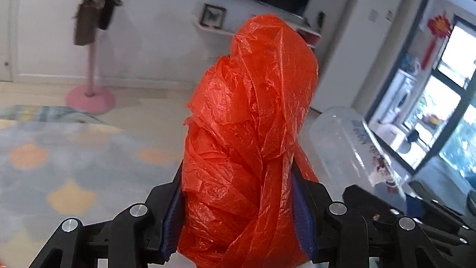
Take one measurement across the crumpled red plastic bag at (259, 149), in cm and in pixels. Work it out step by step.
Real size ≈ 5.8 cm
Edge pixels: (185, 146), (303, 152)
Apparent size = √((303 − 185)² + (152 − 146)²) = 118 px
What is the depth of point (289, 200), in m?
0.10
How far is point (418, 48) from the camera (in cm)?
289.5
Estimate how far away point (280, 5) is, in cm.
188.0
